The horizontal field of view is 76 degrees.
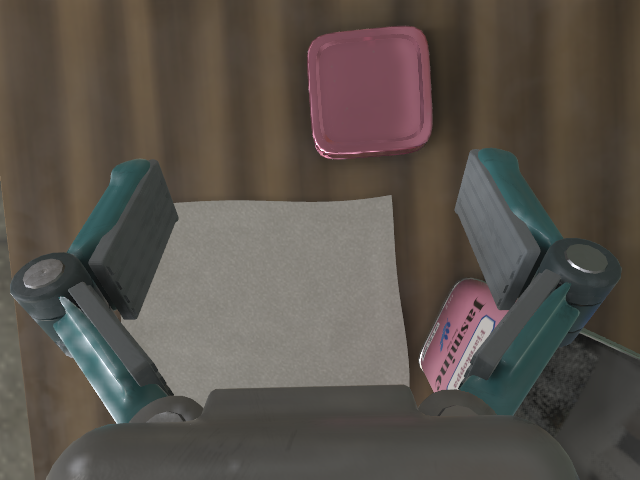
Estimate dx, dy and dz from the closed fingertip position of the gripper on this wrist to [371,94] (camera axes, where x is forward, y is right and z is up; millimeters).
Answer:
(120, 34, 73)

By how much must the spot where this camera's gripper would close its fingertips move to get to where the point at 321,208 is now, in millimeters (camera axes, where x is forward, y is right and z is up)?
(143, 3, 3)

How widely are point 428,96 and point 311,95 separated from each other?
0.07 metres

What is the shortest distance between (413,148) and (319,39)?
0.09 metres

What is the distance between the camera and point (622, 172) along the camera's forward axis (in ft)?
0.87

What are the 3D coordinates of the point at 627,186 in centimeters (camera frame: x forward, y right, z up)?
(26.5, 20.0, 3.5)

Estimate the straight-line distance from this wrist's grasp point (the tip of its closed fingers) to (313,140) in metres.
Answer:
0.15

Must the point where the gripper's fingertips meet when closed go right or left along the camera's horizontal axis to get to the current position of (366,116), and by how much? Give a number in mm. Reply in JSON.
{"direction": "right", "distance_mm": 31}

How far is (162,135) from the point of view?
28.4 centimetres

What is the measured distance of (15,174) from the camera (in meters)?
0.29

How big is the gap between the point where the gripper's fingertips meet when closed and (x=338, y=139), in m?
0.13

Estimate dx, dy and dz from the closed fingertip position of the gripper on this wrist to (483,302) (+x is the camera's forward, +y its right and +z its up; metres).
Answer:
(0.084, 0.090, -0.052)

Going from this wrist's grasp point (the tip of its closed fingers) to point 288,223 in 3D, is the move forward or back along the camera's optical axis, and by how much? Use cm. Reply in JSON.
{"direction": "forward", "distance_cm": 14.5}

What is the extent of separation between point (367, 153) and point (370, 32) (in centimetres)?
7.4

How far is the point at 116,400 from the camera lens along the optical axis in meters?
0.08

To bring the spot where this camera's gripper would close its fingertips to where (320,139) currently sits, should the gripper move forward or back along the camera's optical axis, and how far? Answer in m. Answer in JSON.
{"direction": "forward", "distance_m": 0.123}

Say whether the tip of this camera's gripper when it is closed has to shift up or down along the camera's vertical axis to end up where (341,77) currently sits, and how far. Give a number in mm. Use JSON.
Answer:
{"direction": "up", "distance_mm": 84}

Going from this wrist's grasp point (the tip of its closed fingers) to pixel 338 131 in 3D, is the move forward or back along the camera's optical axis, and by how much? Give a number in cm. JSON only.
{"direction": "forward", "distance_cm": 12.3}

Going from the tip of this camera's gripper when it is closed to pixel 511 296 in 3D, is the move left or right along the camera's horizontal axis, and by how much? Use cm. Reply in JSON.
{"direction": "right", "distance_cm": 5.2}

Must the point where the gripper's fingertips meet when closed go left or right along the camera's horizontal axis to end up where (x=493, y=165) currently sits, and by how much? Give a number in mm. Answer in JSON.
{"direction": "right", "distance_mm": 52}
